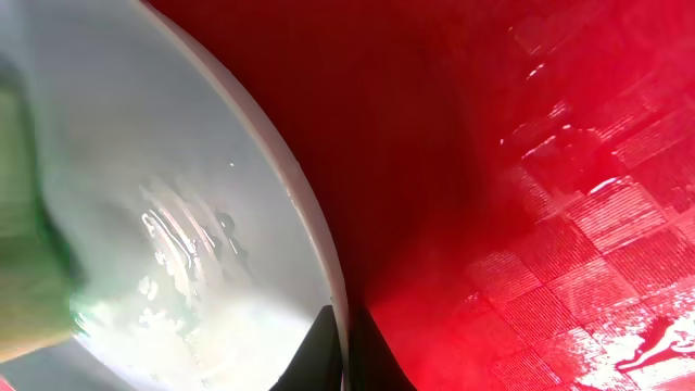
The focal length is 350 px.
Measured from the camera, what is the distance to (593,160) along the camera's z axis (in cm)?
6.8

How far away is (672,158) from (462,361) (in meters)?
0.066

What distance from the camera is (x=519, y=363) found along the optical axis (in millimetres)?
89

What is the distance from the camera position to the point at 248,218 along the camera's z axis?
0.296ft

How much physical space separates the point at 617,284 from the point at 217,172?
0.094m

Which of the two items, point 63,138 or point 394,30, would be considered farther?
point 63,138

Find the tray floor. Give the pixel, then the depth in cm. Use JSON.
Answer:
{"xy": [565, 163], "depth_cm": 7.0}

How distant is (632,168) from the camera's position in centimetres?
6.6

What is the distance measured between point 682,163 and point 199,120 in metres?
0.099

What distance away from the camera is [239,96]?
81mm

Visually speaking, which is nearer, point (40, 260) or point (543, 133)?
point (543, 133)

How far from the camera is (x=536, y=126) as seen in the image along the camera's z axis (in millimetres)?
69

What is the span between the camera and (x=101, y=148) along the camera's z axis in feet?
0.319

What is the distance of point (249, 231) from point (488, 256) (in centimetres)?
5.9

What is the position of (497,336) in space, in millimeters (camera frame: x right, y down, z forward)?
(39, 36, 88)

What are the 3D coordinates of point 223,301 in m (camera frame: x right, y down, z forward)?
(-0.036, 0.032, 0.104)

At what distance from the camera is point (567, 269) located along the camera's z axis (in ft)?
0.251

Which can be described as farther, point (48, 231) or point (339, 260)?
point (48, 231)
